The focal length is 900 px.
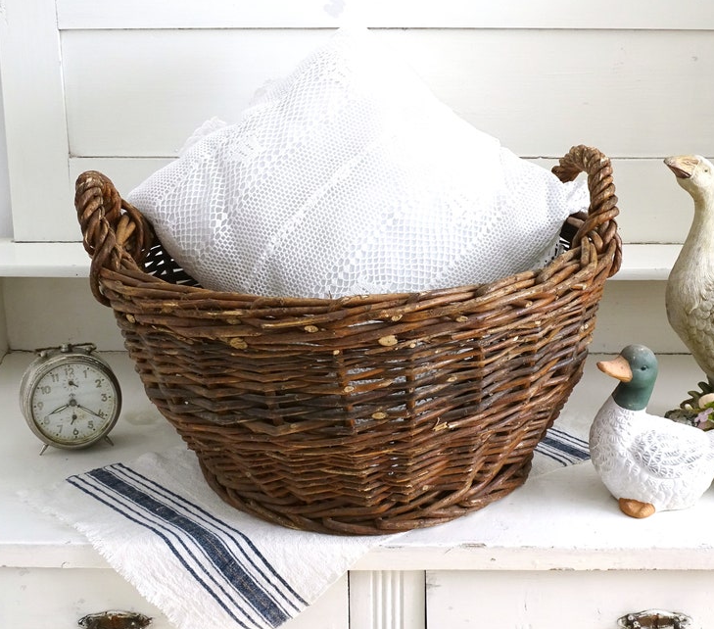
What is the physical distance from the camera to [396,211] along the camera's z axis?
2.68 ft

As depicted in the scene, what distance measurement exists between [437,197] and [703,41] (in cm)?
60

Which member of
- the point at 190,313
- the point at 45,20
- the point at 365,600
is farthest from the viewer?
the point at 45,20

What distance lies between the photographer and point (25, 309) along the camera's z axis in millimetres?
1280

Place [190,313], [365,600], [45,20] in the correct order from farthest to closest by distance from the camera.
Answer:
[45,20] > [365,600] > [190,313]

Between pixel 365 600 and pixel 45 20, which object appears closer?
pixel 365 600

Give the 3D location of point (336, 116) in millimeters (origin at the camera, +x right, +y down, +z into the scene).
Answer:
(-20, -192, 872)

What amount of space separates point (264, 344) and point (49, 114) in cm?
70

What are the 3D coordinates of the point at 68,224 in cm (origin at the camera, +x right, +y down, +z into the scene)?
(-40, -12, 125)

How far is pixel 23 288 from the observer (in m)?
1.27

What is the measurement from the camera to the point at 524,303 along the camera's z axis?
71cm

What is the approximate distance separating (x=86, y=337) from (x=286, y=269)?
1.86 ft

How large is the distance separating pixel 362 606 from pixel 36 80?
82 centimetres

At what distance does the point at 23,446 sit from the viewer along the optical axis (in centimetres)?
101

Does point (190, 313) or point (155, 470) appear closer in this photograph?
point (190, 313)

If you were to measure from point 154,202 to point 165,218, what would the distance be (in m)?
0.02

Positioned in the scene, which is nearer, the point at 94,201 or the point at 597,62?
the point at 94,201

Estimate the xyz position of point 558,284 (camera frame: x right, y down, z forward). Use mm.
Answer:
(165, -24, 739)

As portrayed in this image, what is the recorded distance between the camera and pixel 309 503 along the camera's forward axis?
80 centimetres

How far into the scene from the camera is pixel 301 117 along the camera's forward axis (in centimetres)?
88

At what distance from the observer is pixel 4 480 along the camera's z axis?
93cm

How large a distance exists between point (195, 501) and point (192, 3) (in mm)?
666

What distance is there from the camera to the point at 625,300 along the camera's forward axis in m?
1.26
